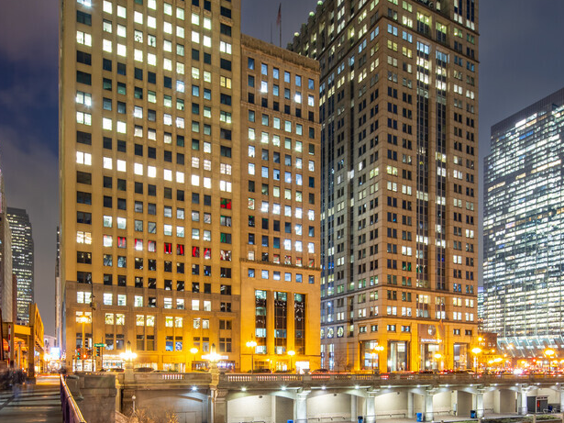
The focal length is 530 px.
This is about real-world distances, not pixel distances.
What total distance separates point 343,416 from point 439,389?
13978 mm

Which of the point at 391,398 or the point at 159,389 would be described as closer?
the point at 159,389

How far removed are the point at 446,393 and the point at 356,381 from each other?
2155 centimetres

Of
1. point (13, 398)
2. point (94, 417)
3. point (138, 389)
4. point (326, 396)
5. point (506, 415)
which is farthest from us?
point (506, 415)

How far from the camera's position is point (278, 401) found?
63628mm

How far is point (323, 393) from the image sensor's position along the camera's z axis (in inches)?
2584

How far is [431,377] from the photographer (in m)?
71.8

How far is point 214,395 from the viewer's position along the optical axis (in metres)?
56.2

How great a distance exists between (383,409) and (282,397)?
51.9 ft

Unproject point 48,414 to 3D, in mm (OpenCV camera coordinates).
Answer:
(-10392, 8998, 23333)

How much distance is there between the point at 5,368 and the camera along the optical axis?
54.1 metres

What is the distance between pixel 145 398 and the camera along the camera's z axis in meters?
54.1

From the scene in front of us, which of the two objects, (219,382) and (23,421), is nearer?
(23,421)

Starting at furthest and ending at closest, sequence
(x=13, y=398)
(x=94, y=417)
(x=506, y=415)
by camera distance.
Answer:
(x=506, y=415) → (x=94, y=417) → (x=13, y=398)

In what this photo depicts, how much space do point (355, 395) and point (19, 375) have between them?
39.9 m

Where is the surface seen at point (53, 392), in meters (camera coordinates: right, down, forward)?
(-18.34, 14.49, 42.15)

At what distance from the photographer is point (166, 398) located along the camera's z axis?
54974mm

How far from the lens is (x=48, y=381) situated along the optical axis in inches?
2667

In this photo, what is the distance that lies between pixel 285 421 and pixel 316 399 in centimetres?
548

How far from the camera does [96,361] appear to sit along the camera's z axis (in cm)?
7184

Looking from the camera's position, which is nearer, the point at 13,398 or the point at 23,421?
the point at 23,421

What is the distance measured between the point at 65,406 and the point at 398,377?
59.9 metres

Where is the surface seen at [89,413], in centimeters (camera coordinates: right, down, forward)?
(-1534, 1605, 4190)
